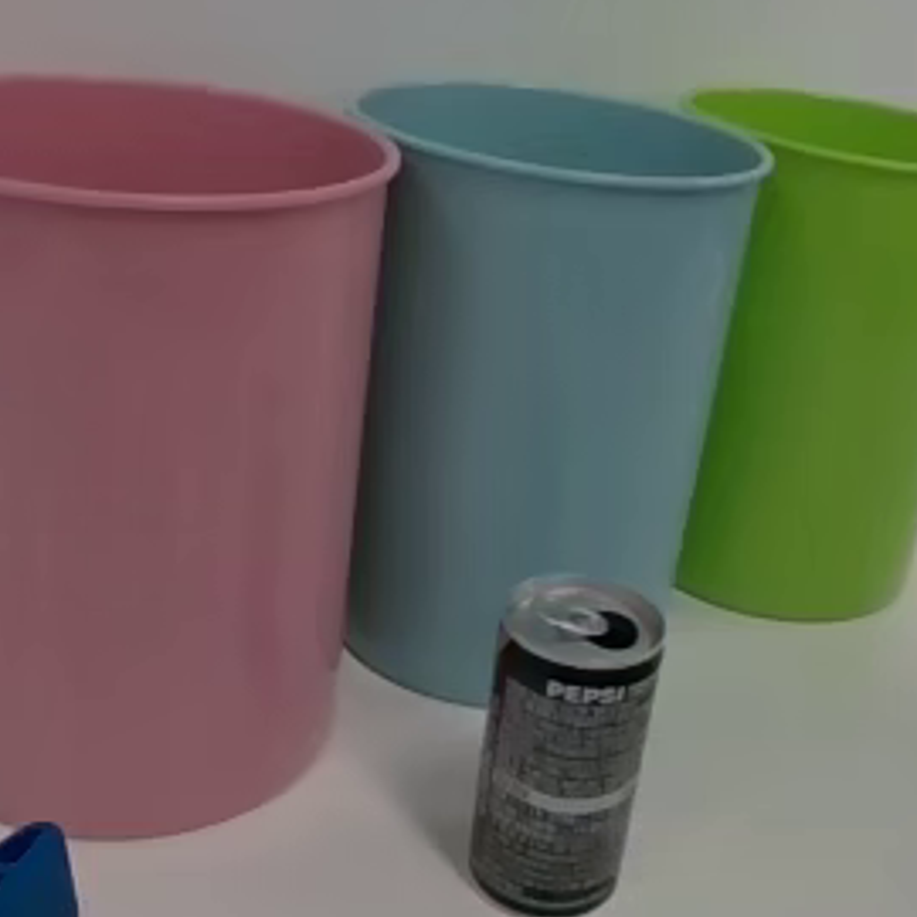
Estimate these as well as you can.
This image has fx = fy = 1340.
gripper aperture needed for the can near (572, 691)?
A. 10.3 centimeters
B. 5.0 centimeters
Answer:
B
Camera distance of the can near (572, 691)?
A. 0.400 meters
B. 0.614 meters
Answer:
A
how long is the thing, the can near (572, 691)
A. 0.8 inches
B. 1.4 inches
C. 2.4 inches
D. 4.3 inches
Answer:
D
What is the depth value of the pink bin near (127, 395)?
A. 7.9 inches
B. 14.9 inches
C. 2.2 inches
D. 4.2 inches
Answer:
B
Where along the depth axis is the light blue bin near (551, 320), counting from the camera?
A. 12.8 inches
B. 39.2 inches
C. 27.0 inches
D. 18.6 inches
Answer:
D
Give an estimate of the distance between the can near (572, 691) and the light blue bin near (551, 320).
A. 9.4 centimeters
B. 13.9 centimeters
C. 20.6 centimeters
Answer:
B
